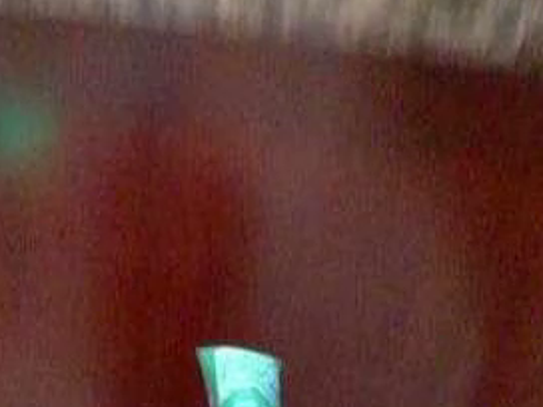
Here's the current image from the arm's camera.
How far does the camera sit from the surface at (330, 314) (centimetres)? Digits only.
66.5
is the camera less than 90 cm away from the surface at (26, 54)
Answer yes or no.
yes
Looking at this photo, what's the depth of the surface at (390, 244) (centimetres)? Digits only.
62.7
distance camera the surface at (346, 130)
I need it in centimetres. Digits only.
56.6
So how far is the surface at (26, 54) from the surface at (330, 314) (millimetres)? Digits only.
344
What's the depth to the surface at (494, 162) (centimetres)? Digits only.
59.3
